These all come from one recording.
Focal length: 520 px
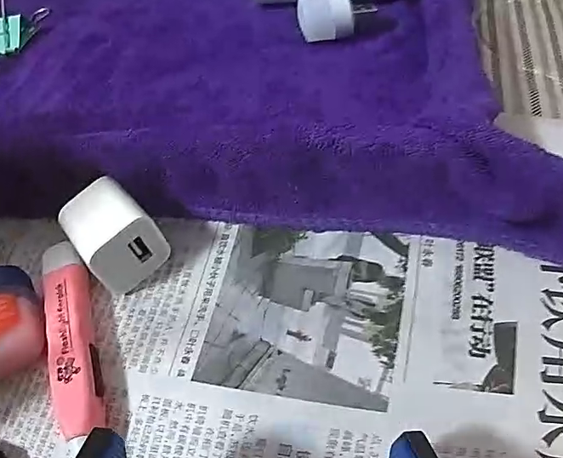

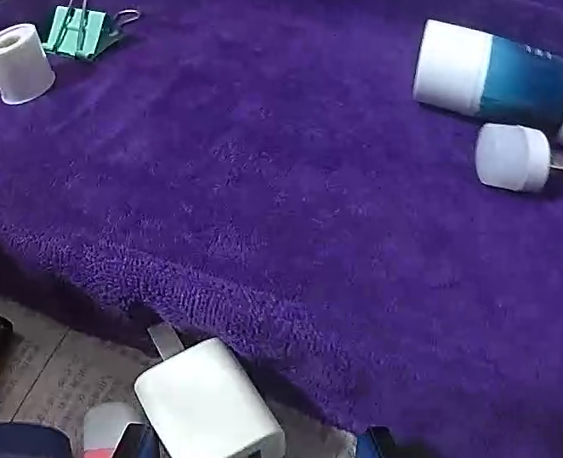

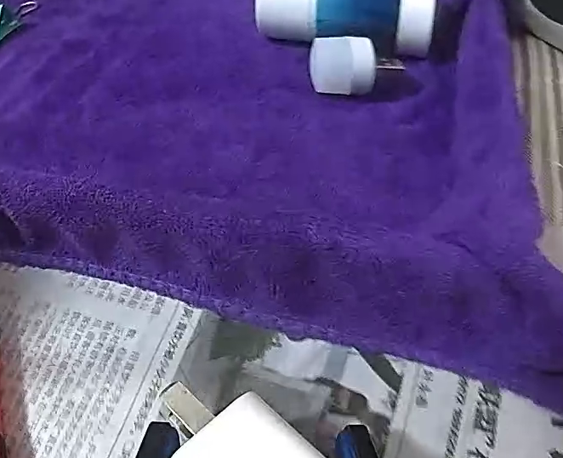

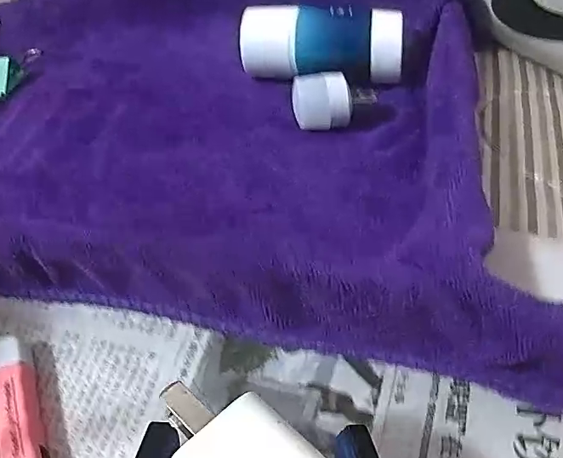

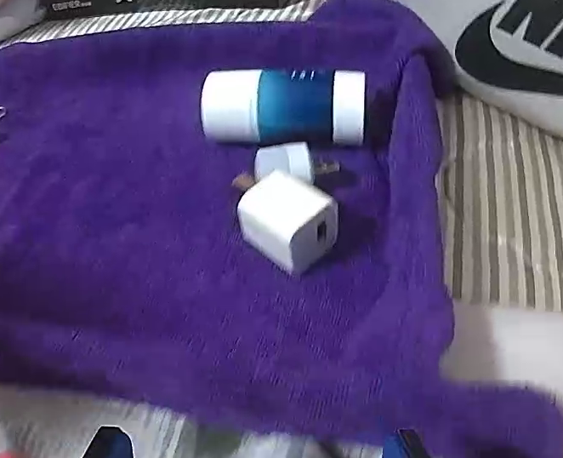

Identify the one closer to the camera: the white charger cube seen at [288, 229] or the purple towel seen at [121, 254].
the white charger cube

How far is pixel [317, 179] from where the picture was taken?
about 238 mm

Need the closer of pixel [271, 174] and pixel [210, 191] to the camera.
pixel [271, 174]

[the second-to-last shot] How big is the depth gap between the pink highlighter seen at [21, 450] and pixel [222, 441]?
about 38 mm

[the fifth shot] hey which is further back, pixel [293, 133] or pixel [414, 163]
pixel [293, 133]

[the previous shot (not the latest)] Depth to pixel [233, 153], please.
about 224 mm

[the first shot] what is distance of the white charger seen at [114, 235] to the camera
about 159 mm

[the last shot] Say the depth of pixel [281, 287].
about 202 mm

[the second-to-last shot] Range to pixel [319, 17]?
about 230 mm

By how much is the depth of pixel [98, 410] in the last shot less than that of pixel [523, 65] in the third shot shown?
53 mm

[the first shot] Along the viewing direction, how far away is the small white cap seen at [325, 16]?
about 220 mm

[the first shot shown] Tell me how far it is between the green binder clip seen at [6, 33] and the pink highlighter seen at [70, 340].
about 242 mm

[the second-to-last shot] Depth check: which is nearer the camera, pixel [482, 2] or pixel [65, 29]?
pixel [482, 2]

